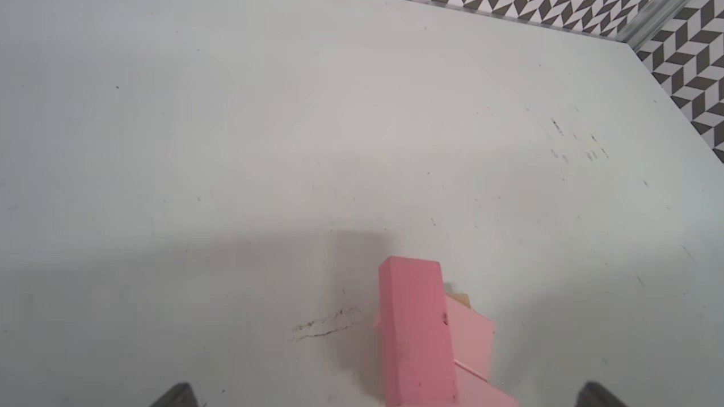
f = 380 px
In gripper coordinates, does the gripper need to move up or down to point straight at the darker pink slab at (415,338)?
Down
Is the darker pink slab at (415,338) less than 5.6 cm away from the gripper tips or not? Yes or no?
No
